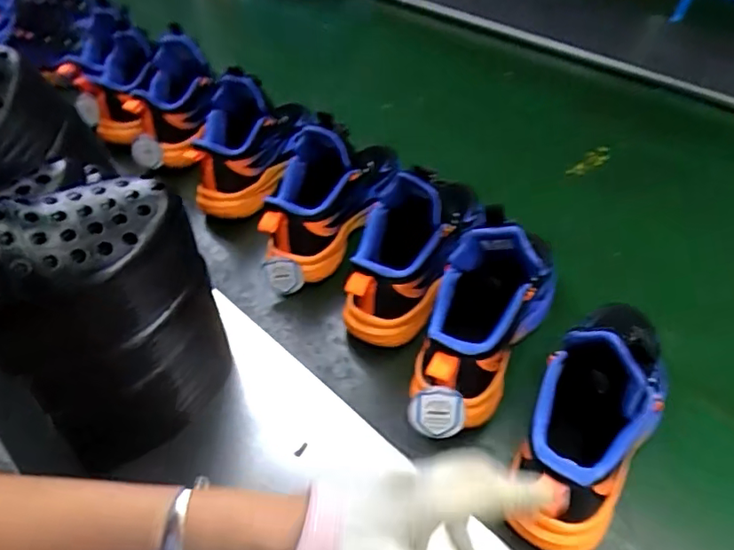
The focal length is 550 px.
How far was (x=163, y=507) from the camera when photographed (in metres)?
0.307

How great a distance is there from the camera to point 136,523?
304 millimetres

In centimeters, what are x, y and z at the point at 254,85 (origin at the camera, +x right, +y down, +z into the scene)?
(-14.3, -24.0, 70.4)

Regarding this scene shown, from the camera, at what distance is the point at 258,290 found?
2.120 feet

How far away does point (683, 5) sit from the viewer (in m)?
1.529

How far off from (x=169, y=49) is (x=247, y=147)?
285 millimetres

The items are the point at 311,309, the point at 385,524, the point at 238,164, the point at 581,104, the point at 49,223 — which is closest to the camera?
the point at 385,524

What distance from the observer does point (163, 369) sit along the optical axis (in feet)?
1.497

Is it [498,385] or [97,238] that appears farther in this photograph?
[498,385]

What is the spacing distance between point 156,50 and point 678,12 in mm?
1454

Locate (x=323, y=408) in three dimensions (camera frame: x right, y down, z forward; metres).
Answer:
(-0.040, 0.124, 0.512)

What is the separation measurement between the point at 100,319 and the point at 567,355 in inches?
14.00

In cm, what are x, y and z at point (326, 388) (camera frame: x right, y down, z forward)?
(-3.9, 10.9, 52.9)

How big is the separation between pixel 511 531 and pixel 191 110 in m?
0.667

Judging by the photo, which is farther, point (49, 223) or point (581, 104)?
point (581, 104)

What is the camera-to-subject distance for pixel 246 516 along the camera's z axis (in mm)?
302

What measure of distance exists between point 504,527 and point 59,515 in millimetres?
298

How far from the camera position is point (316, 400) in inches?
20.58

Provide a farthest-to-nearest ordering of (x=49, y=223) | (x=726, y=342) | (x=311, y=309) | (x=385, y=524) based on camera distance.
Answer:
(x=726, y=342)
(x=311, y=309)
(x=49, y=223)
(x=385, y=524)

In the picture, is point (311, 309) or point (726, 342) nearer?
point (311, 309)

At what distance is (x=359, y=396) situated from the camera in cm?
53.2

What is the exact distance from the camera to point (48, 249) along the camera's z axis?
0.368 meters

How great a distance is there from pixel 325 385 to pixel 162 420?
0.481 ft
